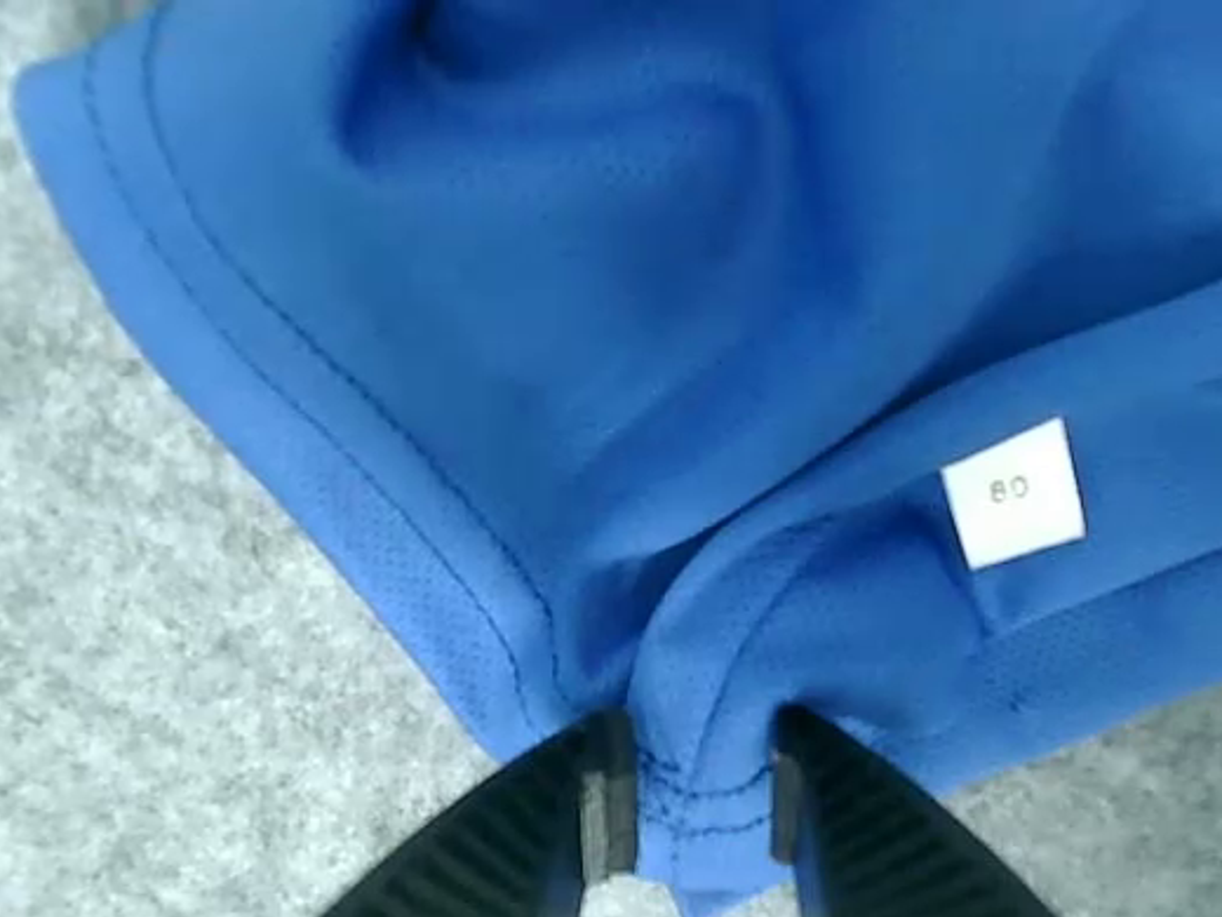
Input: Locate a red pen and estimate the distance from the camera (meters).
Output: I don't see a red pen.
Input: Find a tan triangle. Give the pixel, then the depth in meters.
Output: I'd need a view that shows the tan triangle, and this one doesn't.
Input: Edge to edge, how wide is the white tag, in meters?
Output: 0.015 m
